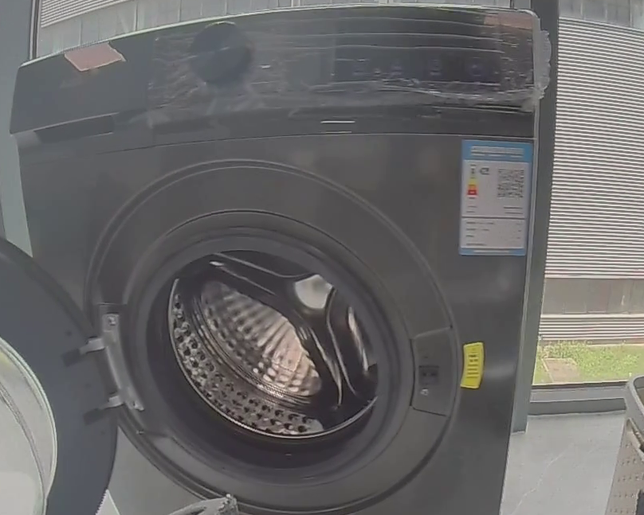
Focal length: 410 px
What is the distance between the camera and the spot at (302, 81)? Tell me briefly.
Looking through the camera, the spot at (302, 81) is about 37.3 cm away.
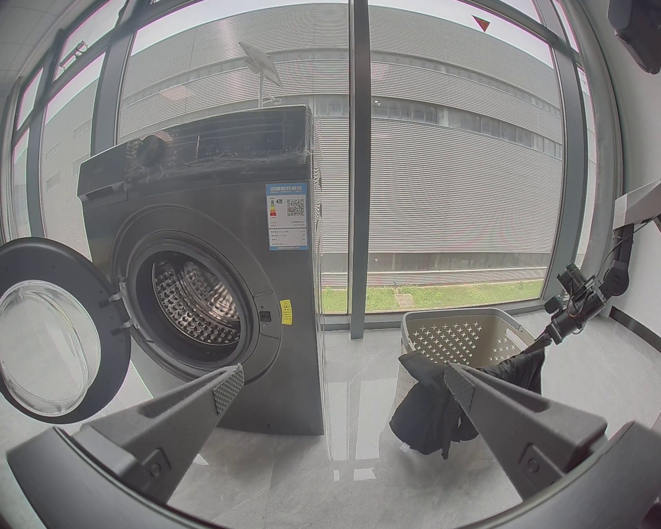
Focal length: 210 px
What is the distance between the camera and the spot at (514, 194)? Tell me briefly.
Looking through the camera, the spot at (514, 194) is about 90.2 cm away.
